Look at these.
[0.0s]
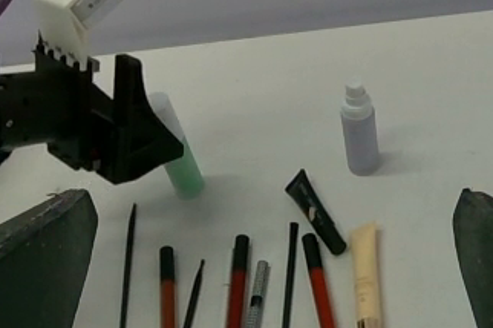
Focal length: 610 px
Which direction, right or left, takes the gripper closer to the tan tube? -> right
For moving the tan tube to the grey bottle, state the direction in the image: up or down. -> up
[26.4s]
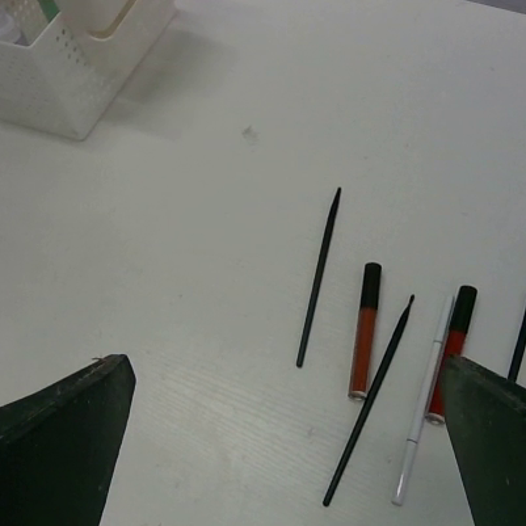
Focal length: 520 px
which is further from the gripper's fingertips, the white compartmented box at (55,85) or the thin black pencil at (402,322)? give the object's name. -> the white compartmented box
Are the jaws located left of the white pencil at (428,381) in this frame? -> yes
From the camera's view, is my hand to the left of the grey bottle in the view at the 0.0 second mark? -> yes
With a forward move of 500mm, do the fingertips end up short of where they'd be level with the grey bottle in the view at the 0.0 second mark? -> no
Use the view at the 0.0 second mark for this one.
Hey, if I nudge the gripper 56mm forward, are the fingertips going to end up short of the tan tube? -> yes
